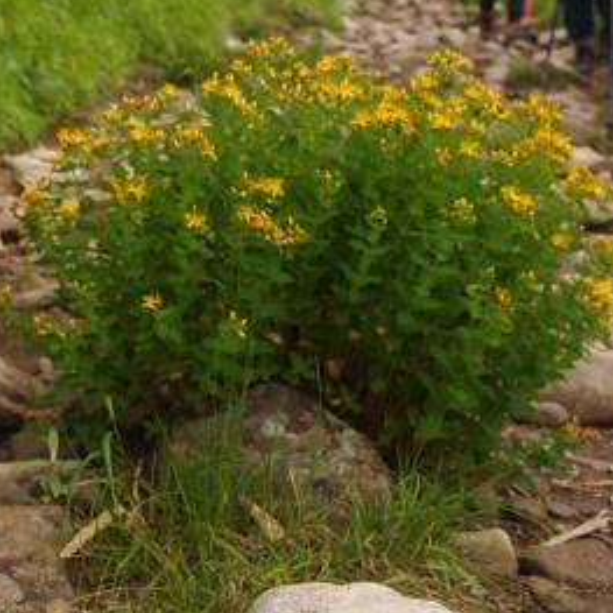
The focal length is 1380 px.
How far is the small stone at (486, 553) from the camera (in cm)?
310.4
